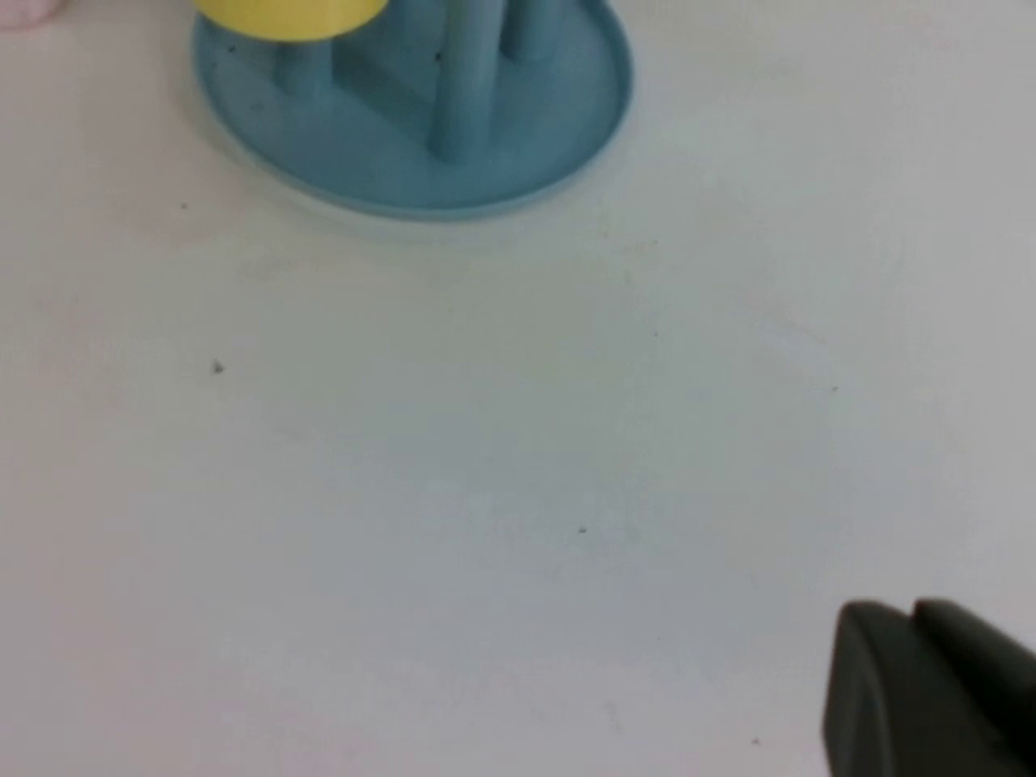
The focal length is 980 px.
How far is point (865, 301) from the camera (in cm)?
40.1
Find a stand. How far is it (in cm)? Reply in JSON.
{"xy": [413, 146], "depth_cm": 40.1}
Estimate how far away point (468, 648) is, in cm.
30.5
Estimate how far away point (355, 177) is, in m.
0.39
